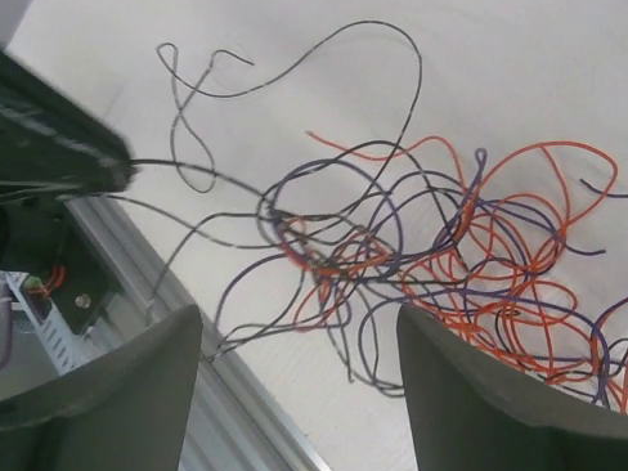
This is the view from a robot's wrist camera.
> Who's farther from the camera here, the point at <219, 59> or the point at <399, 449>? Tell me briefly.
The farther one is the point at <219, 59>.
> Need to know if the point at <301, 131> is further from the camera than the point at <627, 194>. (Y/N)
Y
> Give the depth of the point at <395, 92> relative to the camera. Answer in centimetres. Tell me briefly.
It's 35.6 centimeters away.
> Any idea how far the point at <219, 59> is from the point at <318, 200> in centimetres? Tell me briefly.
They're about 16.0 centimeters apart.
> If I'm looking through this camera, how far away is the point at <318, 200> in centimetres? Tell me briefly.
37.0 centimeters or so.
> depth of the point at <31, 0>
Answer in centimetres. Tell me briefly.
The point at <31, 0> sits about 57.6 centimeters away.
